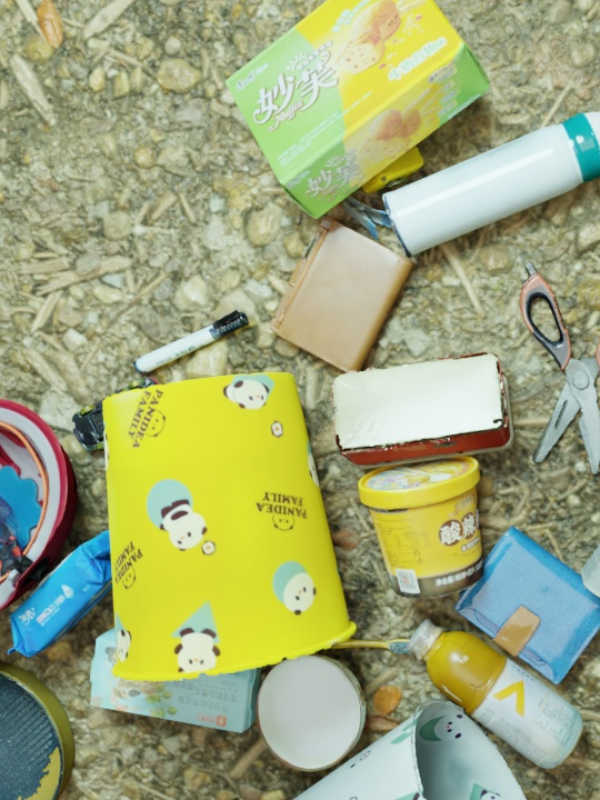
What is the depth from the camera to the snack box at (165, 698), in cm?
107.4
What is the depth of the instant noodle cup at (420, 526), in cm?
99.5
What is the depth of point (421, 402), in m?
0.949
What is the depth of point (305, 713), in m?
1.013
